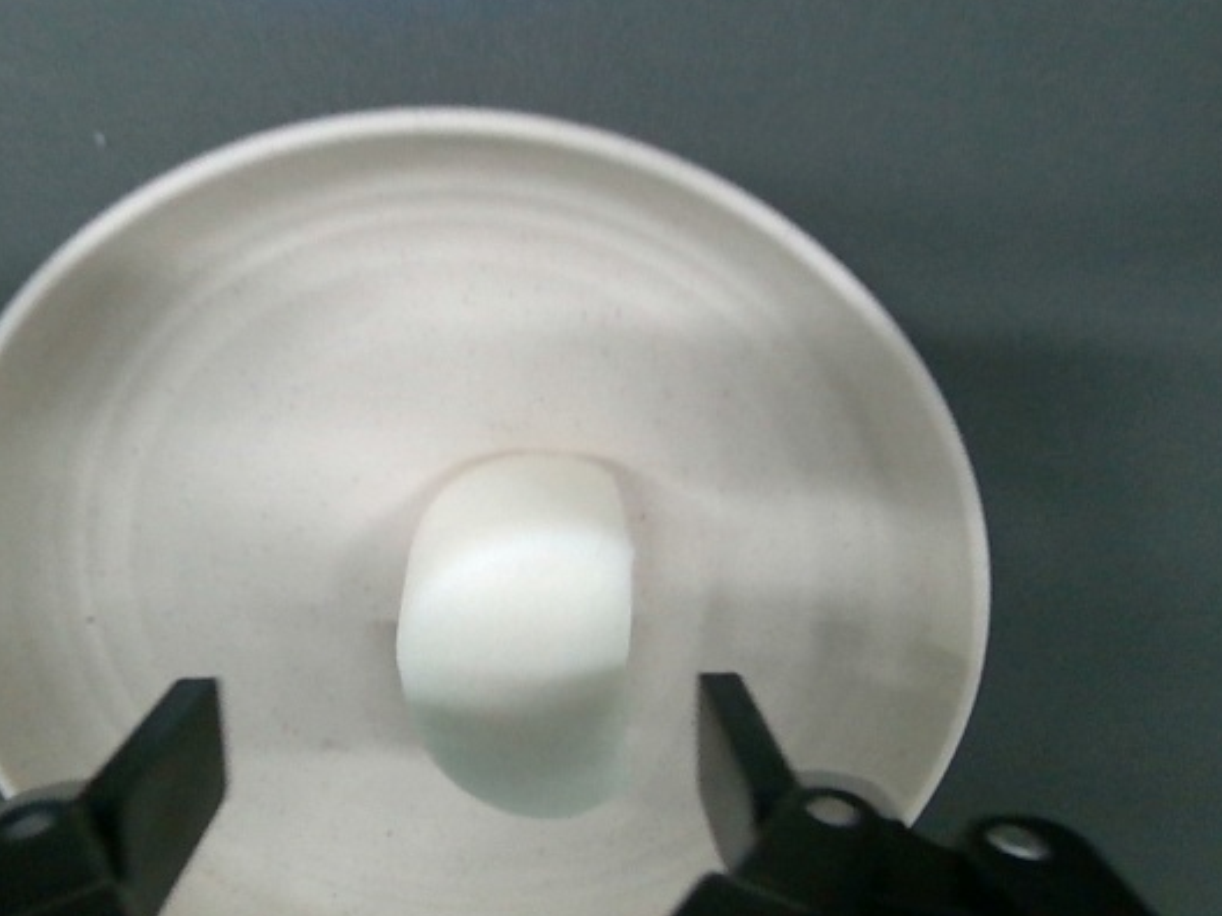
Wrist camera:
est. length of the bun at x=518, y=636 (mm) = 66
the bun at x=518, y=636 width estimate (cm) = 4.1
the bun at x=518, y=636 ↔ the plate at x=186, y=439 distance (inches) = 3.1
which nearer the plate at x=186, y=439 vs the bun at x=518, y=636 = bun
